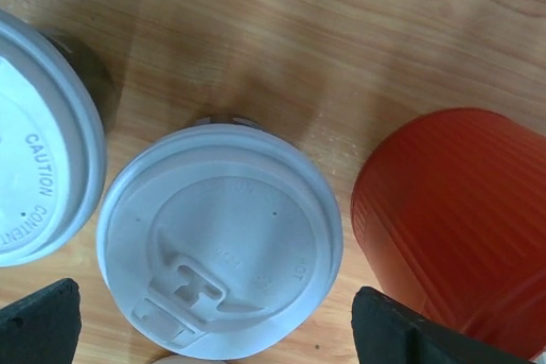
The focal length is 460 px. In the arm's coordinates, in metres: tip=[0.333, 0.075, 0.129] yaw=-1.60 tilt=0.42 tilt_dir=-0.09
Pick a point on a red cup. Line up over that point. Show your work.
Red cup: pixel (516, 239)
Spot straight below the gripper: (215, 271)
Gap right in the picture ≈ 0.094 m
Gap up in the picture ≈ 0.018 m
Picture right, in the arm's axes = (cos(yaw), sin(yaw)) = (cos(-1.60), sin(-1.60)) = (-0.029, -1.000)
Picture up, in the arm's axes = (-sin(yaw), cos(yaw)) = (1.000, -0.029)
Move = gap right · picture right + gap up · picture up = 0.094 · (-0.029, -1.000) + 0.018 · (1.000, -0.029) = (0.015, -0.095) m
Goal = tip + move = (0.333, 0.075) + (0.015, -0.095) = (0.348, -0.020) m
Length of the move = √(0.015² + (-0.095)²) = 0.096 m
Lined up to begin with (within 0.02 m)? 0.096 ≥ 0.02, so no
